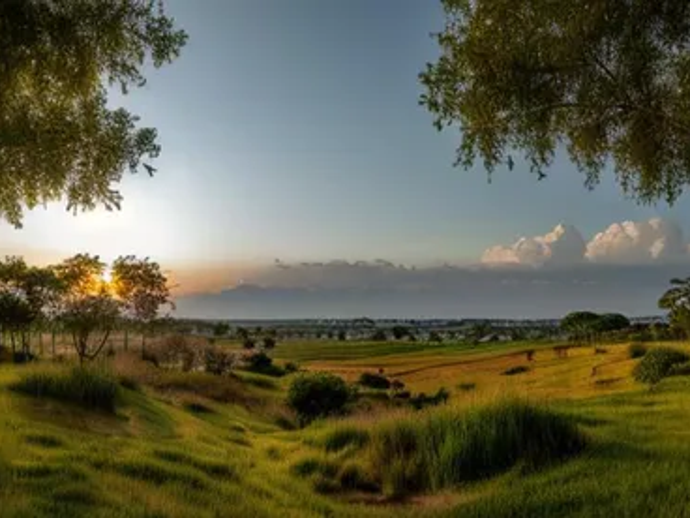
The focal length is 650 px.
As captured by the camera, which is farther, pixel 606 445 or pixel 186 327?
pixel 186 327

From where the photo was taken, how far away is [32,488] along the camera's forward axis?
922 cm

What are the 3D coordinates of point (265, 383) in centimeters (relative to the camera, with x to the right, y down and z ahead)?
(-567, 887, 4643)

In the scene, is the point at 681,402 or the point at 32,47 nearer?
the point at 32,47

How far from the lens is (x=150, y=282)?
45.4 m

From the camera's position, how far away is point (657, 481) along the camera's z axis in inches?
361

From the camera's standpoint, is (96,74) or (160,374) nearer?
(96,74)

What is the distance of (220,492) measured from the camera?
10565 mm

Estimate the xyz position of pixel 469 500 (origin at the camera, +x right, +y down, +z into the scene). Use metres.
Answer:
(1.90, 3.69, 10.02)

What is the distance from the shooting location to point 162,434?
58.6 feet

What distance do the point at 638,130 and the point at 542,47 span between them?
328 centimetres

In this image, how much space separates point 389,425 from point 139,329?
122 feet

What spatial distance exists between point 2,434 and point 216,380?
26773 mm

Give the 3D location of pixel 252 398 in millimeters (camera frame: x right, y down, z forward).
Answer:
(-5107, 7682, 35904)

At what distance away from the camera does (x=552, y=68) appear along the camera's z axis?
13715 mm

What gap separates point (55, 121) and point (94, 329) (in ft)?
90.5

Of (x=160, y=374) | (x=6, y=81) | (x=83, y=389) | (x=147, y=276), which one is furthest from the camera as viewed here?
(x=147, y=276)

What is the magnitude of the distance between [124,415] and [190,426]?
2.55 meters

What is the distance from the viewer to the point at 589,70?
46.2 feet

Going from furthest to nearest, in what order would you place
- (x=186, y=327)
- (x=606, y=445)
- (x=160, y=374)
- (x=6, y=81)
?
(x=186, y=327)
(x=160, y=374)
(x=6, y=81)
(x=606, y=445)

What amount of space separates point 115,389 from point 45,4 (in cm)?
1096

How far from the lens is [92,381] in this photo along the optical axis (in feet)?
63.1

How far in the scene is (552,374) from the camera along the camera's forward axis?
2052 inches
